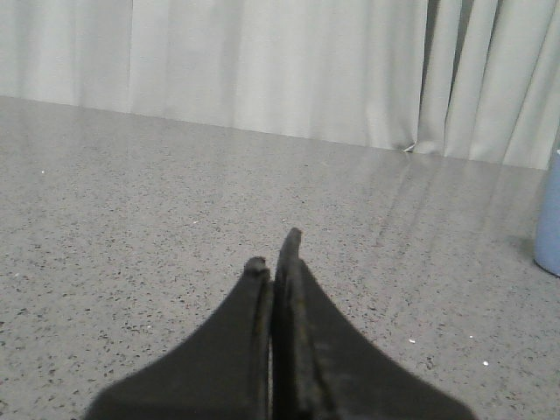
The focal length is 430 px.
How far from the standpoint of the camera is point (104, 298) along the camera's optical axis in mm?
266

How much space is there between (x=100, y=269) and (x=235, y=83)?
52.4 centimetres

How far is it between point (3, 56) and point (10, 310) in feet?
2.13

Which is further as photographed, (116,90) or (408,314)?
(116,90)

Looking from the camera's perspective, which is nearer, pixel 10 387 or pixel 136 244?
pixel 10 387

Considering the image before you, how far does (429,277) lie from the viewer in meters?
0.35

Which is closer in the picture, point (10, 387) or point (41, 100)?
point (10, 387)

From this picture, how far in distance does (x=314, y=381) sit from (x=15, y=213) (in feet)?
1.20

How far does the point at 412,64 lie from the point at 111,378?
690 millimetres

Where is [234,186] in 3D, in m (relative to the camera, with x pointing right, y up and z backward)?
(-0.054, 0.004, -0.493)

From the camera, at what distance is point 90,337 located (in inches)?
9.19

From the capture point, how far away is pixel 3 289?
0.858 feet

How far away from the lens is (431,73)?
76.0 centimetres

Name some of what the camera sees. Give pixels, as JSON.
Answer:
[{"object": "cup", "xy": [550, 220]}]

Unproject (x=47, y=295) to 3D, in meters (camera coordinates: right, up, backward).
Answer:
(-0.141, -0.063, -0.262)

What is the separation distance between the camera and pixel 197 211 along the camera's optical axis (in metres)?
0.41

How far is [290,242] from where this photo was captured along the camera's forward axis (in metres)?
0.15

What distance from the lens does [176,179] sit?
1.597 ft
